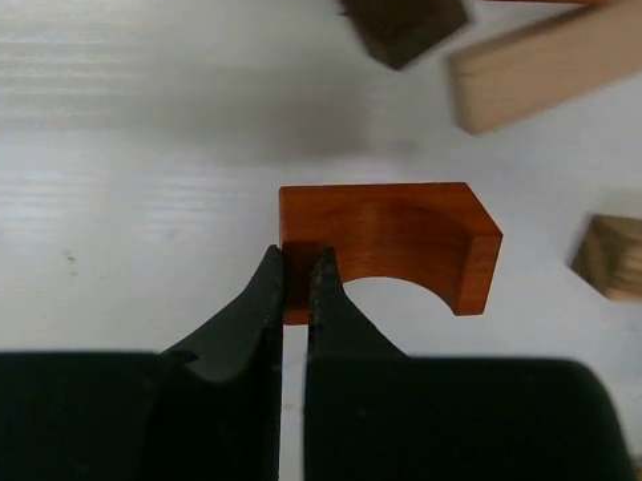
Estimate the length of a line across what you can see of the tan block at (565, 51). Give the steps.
Real size ~ 3.1 cm
Edge pixels: (554, 18), (581, 94)
Size in the image = sqrt((581 - 554)**2 + (94 - 18)**2) = 81 px
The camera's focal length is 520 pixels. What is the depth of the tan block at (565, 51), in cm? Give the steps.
Distance from the camera = focal length * real size / size in the image = 520 * 3.1 / 81 = 19.9 cm
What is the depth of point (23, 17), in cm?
15.6
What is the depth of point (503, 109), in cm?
19.2
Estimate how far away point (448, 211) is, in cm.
14.7
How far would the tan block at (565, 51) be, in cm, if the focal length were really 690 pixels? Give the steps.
Distance from the camera = focal length * real size / size in the image = 690 * 3.1 / 81 = 26.4 cm
